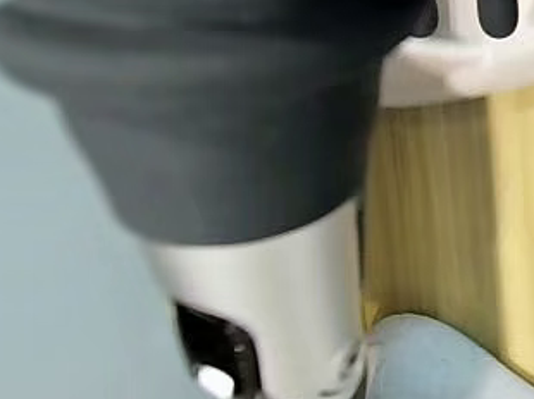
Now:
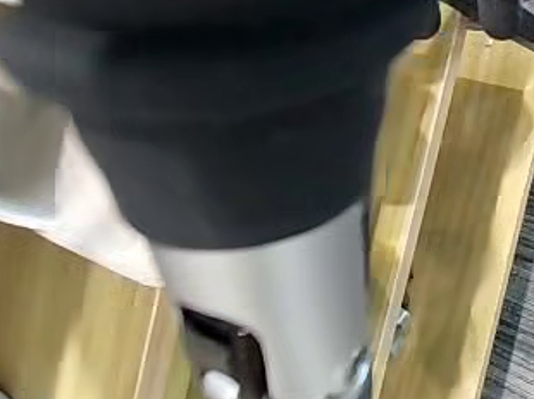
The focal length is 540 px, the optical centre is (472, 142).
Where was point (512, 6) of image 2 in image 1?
on the gripper
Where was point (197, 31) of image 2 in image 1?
on the gripper
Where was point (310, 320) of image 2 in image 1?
on the gripper
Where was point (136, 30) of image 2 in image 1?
on the gripper
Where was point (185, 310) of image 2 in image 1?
on the gripper
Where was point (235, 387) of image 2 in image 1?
on the gripper
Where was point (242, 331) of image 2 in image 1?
on the gripper
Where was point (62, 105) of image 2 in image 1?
on the gripper
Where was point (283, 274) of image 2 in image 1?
on the gripper
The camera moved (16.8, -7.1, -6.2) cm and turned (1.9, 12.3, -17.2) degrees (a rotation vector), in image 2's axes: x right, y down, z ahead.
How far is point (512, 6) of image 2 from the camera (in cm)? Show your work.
Same point in image 1: it moves with the camera, so can't triangulate
Depth by eye ≈ 18.0 cm
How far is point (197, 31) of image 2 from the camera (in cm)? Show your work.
Same point in image 1: it moves with the camera, so can't triangulate
Depth by eye ≈ 4.7 cm
